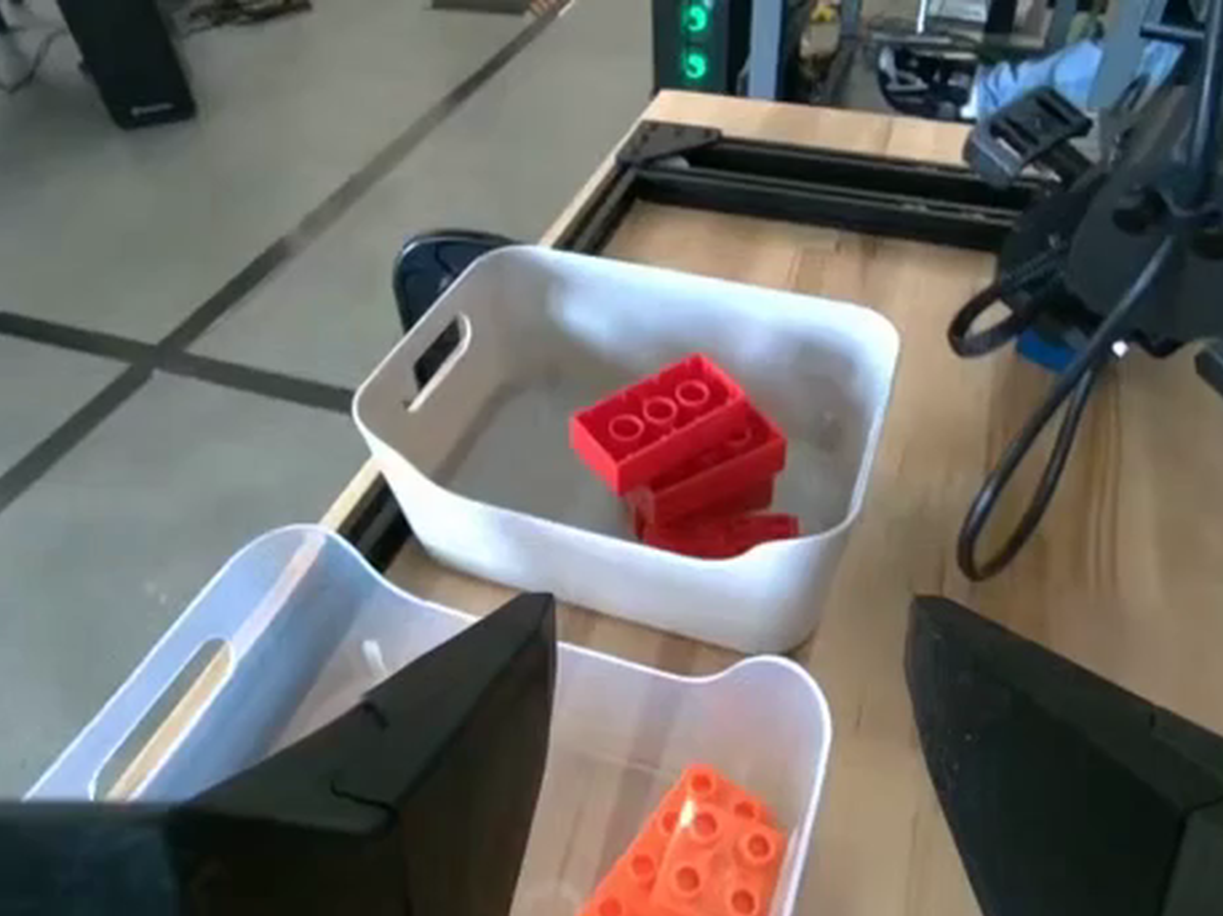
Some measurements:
Were the photo printed and hung upside down on a wall, which of the red block @ x=668, y=417 or the orange block @ x=722, y=858 would be seen nearer the floor?
=> The red block
Sweeping upward from the bottom border of the picture, would the red block @ x=668, y=417 be reached after the orange block @ x=722, y=858?
=> Yes
Which word should go in the gap of 'in real life, the red block @ x=668, y=417 is ___ than the white bin @ x=572, y=321', bigger or smaller?
=> Smaller
If an opening were sized for the red block @ x=668, y=417 but the white bin @ x=572, y=321 needed to pass through, would it be too wide or too narrow?
=> Too narrow
